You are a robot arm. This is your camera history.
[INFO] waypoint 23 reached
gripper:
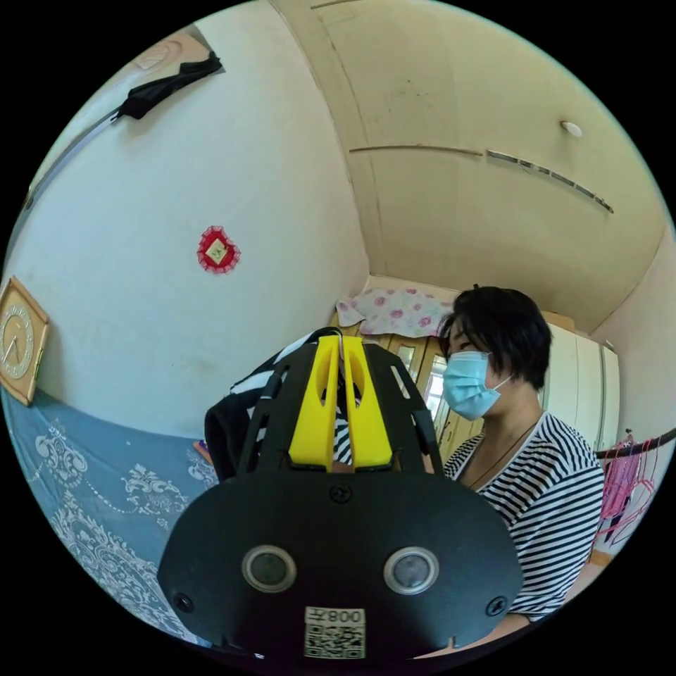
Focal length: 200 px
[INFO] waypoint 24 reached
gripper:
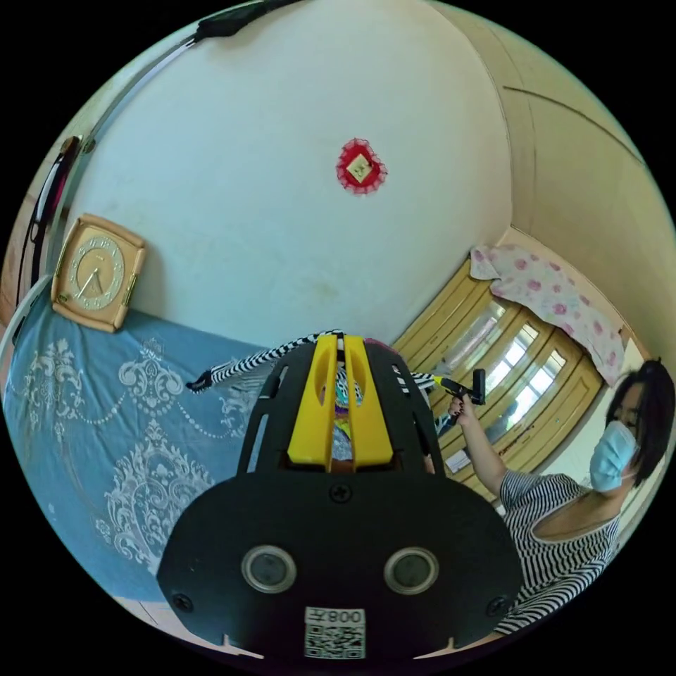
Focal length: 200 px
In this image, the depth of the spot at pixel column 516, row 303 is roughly 7.2 feet.
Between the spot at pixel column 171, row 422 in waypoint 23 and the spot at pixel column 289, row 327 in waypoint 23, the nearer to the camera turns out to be the spot at pixel column 171, row 422 in waypoint 23.
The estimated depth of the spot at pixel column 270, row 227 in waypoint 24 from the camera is 3.9 feet.
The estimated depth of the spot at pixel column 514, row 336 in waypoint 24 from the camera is 7.1 feet.
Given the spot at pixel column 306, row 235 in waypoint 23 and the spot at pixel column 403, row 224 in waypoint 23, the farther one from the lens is the spot at pixel column 403, row 224 in waypoint 23.
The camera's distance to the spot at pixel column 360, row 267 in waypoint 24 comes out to 6.1 feet.
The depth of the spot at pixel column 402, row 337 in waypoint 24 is 10.6 feet.
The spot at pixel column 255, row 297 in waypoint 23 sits 6.8 feet from the camera.
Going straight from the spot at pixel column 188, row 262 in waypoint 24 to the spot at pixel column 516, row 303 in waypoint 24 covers 12.4 feet.
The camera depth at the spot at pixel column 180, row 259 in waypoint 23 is 3.9 feet.
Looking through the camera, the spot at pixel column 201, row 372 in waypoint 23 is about 5.5 feet away.
